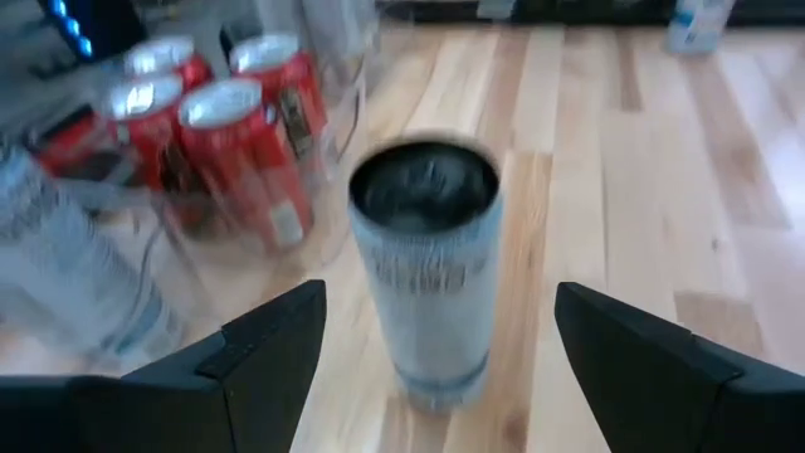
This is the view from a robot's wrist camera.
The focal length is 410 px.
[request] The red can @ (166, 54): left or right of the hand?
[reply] left
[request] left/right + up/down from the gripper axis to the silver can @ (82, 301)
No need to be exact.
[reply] 18 centimetres left, 5 centimetres down
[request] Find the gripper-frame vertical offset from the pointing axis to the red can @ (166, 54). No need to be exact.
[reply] 8 centimetres up
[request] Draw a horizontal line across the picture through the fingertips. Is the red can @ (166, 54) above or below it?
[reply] above
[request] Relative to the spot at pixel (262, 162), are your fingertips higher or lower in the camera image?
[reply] lower
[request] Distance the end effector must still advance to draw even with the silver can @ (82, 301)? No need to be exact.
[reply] 9 centimetres
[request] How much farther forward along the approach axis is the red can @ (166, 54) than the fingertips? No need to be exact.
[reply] 26 centimetres
